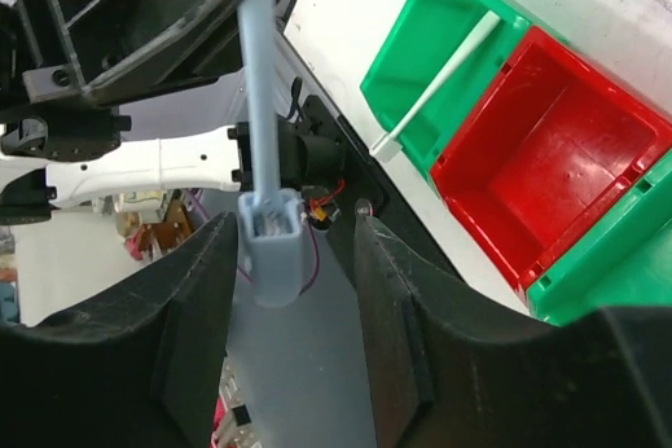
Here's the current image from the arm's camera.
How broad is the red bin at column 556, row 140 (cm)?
11.5 centimeters
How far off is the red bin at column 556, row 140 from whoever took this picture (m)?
0.413 meters
